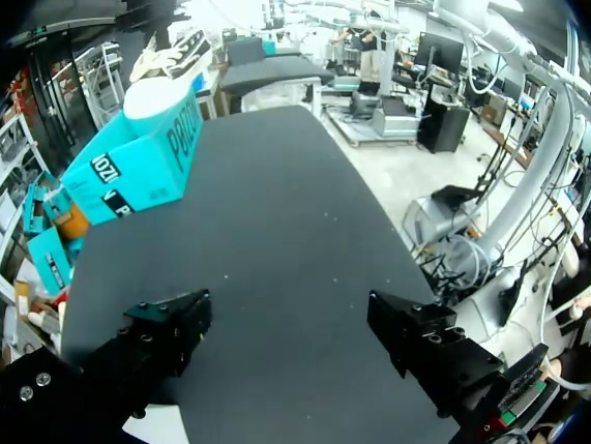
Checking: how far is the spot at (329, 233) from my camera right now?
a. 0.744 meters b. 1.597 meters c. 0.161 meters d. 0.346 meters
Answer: d
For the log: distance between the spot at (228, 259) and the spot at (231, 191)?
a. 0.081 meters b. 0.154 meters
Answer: b
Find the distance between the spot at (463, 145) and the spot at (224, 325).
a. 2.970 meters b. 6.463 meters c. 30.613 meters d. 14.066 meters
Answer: a
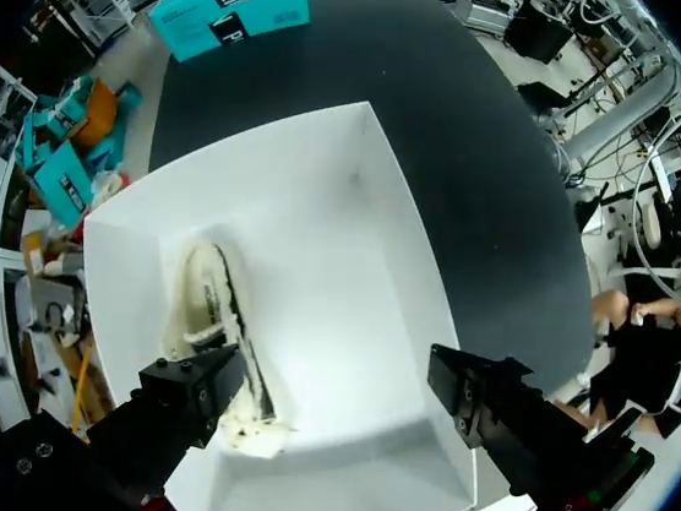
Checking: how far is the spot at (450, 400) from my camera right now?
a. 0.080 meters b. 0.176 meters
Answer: a
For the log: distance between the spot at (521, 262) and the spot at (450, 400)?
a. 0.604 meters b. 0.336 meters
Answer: b
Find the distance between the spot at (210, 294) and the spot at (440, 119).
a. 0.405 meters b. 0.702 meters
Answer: a
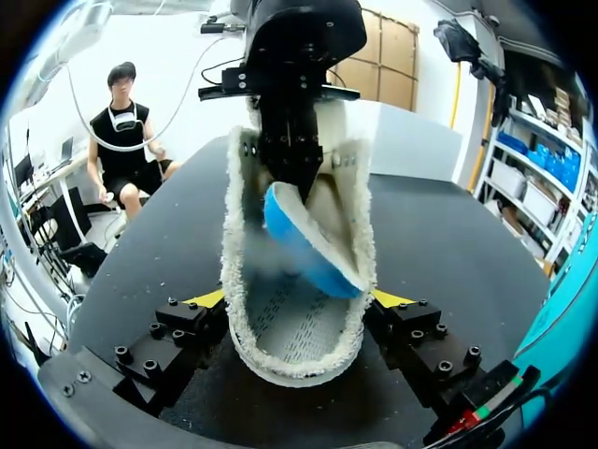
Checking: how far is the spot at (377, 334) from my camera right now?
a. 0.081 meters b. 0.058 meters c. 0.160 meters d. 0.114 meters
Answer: a
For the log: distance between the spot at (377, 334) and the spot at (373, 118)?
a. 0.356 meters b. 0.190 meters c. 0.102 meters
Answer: a
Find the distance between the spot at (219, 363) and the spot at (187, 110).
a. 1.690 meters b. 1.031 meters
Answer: a
